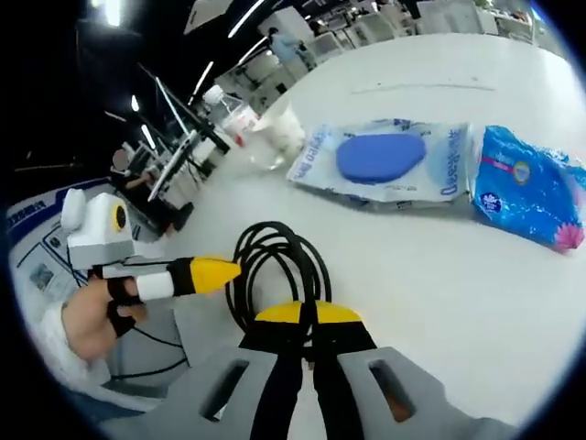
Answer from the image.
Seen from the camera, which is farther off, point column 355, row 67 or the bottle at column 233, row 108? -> point column 355, row 67
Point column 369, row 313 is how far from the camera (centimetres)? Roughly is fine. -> 12
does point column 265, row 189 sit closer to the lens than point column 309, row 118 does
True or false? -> True
